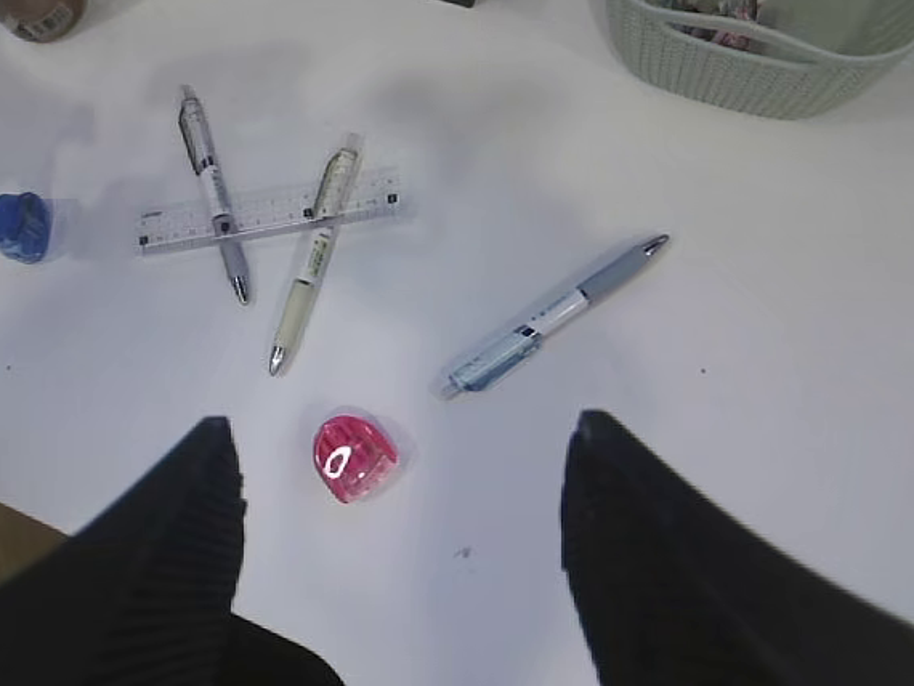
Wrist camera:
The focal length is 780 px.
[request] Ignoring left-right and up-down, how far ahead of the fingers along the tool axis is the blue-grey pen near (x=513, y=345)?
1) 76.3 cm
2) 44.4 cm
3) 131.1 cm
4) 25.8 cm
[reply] 4
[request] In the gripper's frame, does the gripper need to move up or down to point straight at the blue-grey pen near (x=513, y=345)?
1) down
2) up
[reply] 1
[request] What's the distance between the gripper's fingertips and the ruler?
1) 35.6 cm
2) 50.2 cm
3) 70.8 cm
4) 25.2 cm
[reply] 1
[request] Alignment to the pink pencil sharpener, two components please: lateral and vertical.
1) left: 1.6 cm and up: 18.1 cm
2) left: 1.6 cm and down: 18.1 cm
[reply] 2
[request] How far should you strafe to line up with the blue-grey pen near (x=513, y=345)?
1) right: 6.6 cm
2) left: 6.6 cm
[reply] 1
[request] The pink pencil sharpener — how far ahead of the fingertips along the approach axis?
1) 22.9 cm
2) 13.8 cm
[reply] 1
